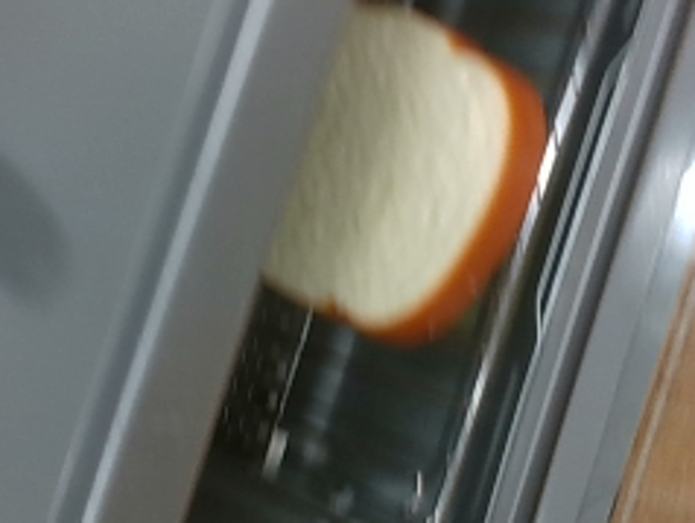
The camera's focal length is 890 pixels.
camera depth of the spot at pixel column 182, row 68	20.7 cm
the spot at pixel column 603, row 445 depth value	31.3 cm
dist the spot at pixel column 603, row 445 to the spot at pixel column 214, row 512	13.5 cm
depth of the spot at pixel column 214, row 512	28.0 cm
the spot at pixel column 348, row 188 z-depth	28.8 cm
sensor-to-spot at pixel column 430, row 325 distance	27.5 cm
